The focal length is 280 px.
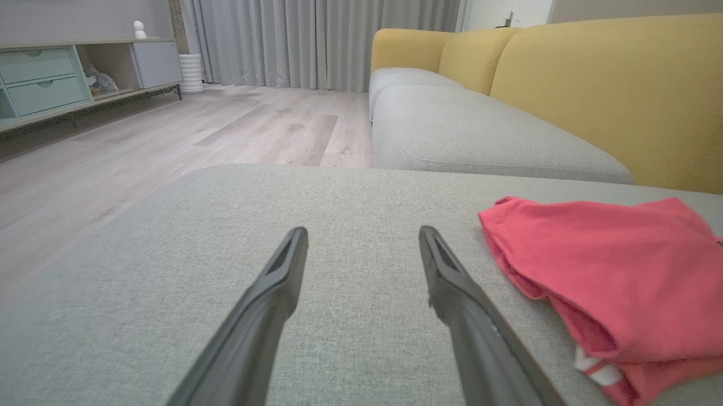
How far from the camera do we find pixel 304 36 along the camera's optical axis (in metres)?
3.263

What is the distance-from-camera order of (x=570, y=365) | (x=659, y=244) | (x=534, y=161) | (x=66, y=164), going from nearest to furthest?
(x=570, y=365) → (x=659, y=244) → (x=534, y=161) → (x=66, y=164)

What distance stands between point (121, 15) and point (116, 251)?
3.004 metres

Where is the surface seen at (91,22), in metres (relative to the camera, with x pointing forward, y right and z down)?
(1.926, -1.934, -1.304)

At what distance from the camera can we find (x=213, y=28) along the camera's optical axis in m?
3.222

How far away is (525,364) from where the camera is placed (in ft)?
0.182

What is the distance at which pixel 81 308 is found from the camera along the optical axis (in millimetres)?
188

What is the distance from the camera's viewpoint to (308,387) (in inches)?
5.80

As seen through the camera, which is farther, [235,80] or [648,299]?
[235,80]

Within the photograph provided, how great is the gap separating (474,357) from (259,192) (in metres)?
0.320

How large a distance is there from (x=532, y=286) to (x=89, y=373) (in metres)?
0.291

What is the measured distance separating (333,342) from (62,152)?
6.491 feet

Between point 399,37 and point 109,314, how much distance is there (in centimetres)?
283.6

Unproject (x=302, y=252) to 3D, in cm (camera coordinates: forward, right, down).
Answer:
(9.3, -2.0, 1.7)

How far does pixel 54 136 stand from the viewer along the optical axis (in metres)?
1.585

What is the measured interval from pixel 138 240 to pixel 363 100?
2984 millimetres

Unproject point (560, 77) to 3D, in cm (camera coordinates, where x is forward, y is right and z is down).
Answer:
(95.4, 68.6, -43.6)

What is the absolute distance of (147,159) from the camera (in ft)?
4.437

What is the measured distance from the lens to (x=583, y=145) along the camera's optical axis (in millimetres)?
678

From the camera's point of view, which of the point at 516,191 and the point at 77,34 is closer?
the point at 516,191

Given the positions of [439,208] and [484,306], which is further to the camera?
[439,208]

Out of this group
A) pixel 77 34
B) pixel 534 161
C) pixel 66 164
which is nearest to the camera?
pixel 534 161

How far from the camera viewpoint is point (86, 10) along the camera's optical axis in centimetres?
188.2
